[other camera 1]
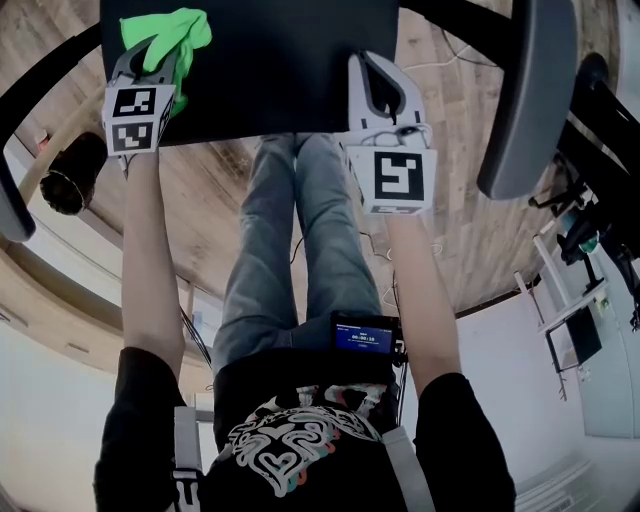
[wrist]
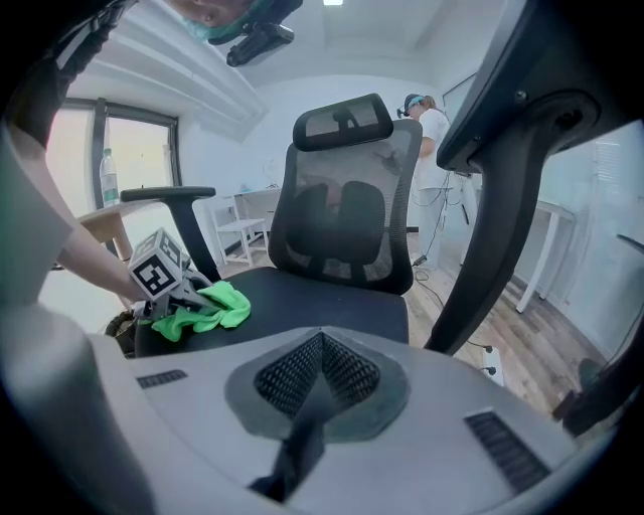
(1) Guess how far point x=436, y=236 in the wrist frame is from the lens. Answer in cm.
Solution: 112 centimetres
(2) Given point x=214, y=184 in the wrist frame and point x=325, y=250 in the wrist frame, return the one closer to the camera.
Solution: point x=325, y=250 in the wrist frame
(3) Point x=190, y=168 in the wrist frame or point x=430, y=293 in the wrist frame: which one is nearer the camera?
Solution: point x=430, y=293 in the wrist frame
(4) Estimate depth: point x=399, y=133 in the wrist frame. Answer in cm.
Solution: 34 centimetres
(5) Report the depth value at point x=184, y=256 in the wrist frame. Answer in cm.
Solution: 22 centimetres
